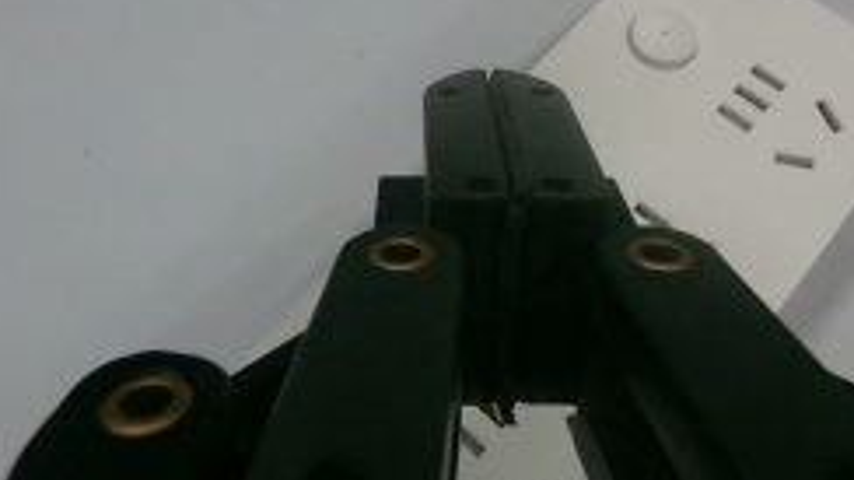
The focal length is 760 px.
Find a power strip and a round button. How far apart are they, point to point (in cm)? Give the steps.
Power strip: pixel (747, 103), depth ~ 16.1 cm
Round button: pixel (663, 33), depth ~ 16.7 cm
Gap in the image plane ~ 2.3 cm
Depth gap = 16.7 - 16.1 = 0.6 cm
Distance = sqrt(gap in the image plane**2 + depth gap**2) = sqrt(2.3**2 + 0.6**2) = 2.4 cm
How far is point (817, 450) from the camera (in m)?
0.053
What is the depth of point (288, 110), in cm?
19.8
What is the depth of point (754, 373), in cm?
6.0
